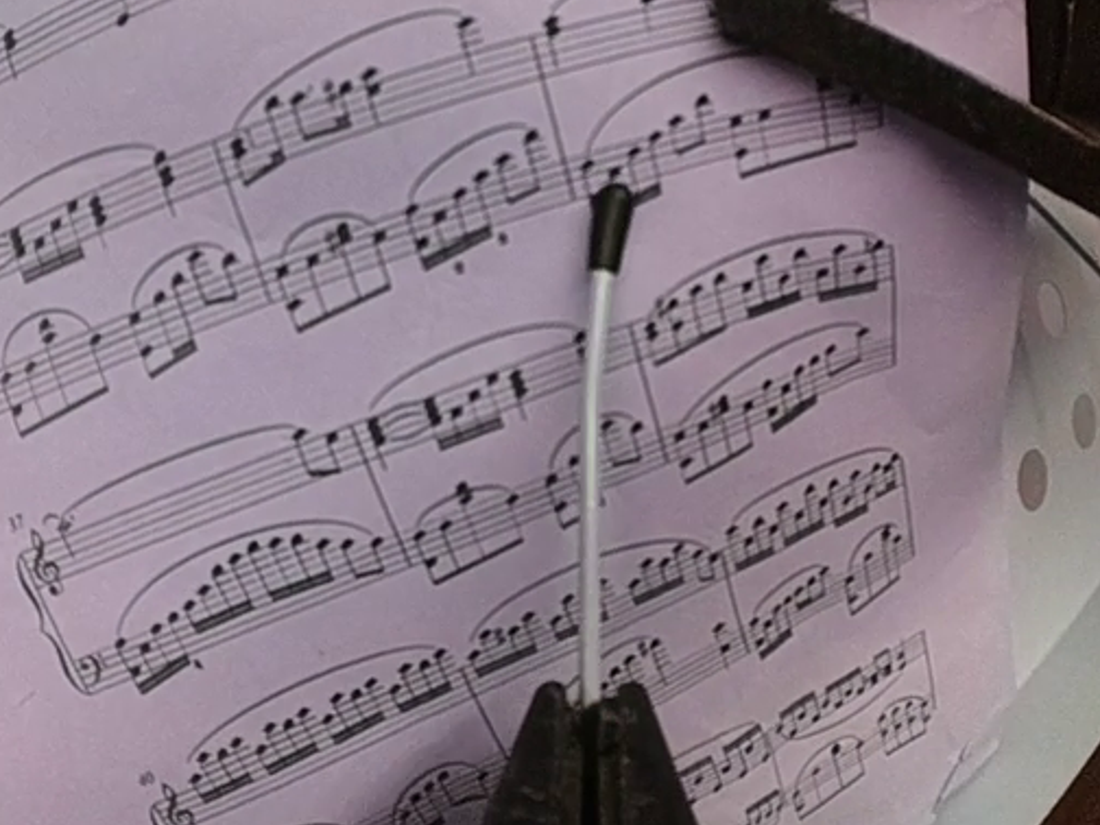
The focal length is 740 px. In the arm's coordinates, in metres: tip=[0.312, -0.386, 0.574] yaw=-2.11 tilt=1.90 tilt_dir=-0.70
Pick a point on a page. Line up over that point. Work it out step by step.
Page: at (260, 86)
Spot straight below the gripper: (589, 718)
Gap right in the image ≈ -0.001 m
Gap up in the image ≈ -0.005 m (measured parallel to the ground, though from here the point appears above the landing spot)
Image right, in the arm's axes = (cos(yaw), sin(yaw)) = (cos(-2.11), sin(-2.11)) = (-0.513, -0.858)
Image up, in the arm's axes = (-sin(yaw), cos(yaw)) = (0.858, -0.513)
Move = gap right · image right + gap up · image up = -0.001 · (-0.513, -0.858) + (-0.005) · (0.858, -0.513) = (-0.004, 0.003) m
Goal = tip + move = (0.312, -0.386) + (-0.004, 0.003) = (0.308, -0.383) m
Distance to move = √((-0.004)² + 0.003²) = 0.005 m
Lined up before moving (within 0.02 m)? 0.005 < 0.02, so yes
